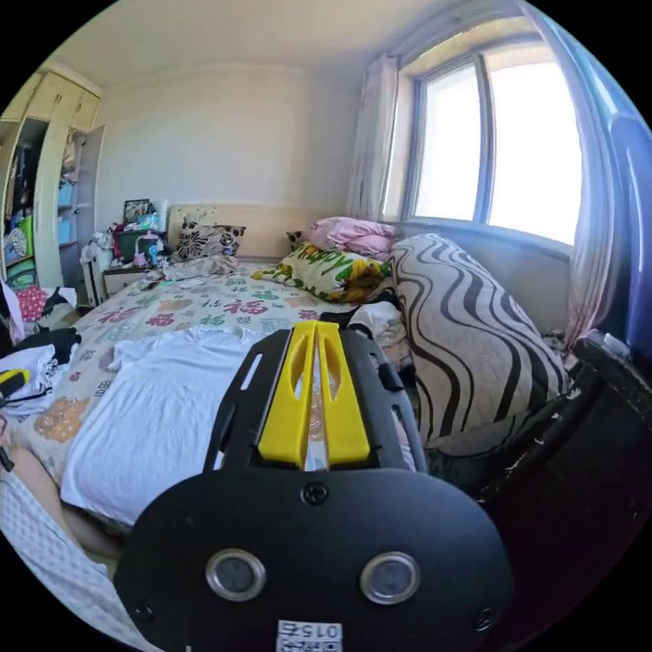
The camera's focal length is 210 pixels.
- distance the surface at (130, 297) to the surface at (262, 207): 147.7 centimeters
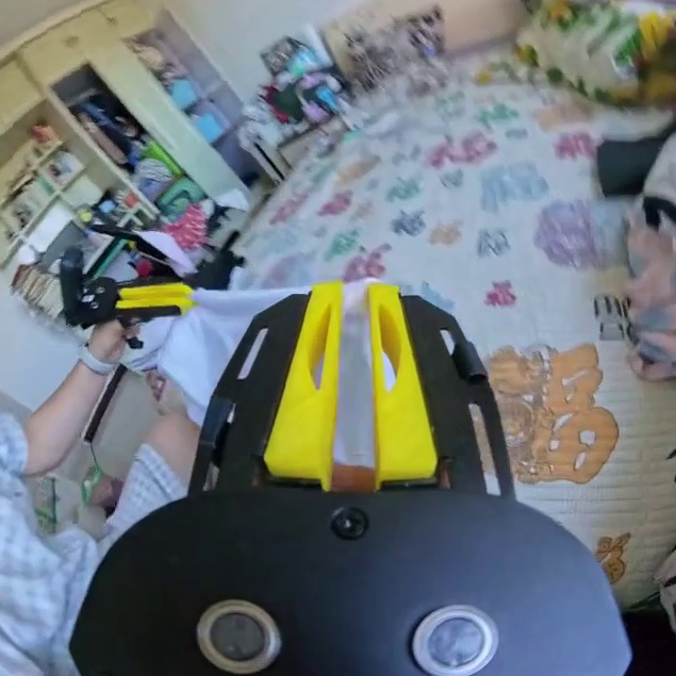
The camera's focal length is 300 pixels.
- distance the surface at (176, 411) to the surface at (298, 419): 68.4 centimeters
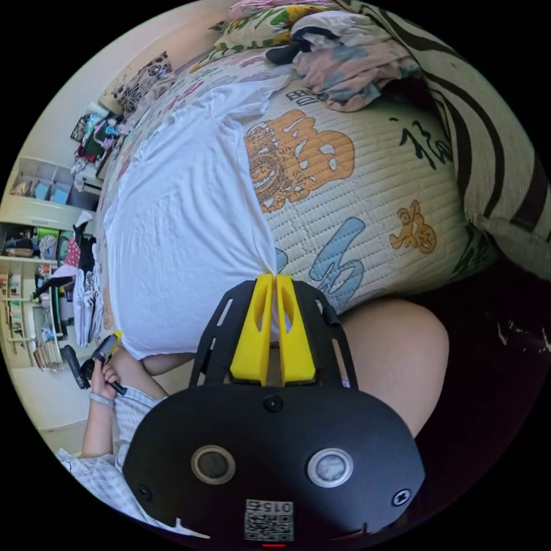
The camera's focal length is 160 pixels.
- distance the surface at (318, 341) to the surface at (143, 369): 51.5 centimeters
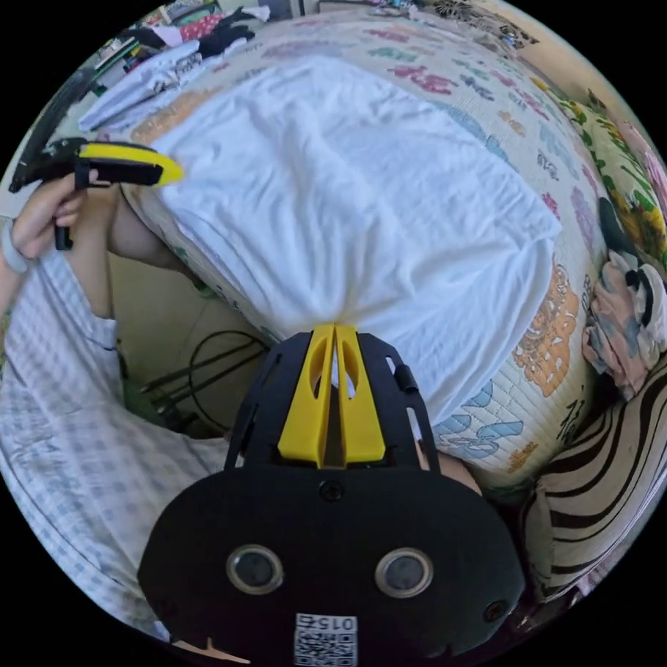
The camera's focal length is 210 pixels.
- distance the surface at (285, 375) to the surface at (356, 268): 10.6 centimeters
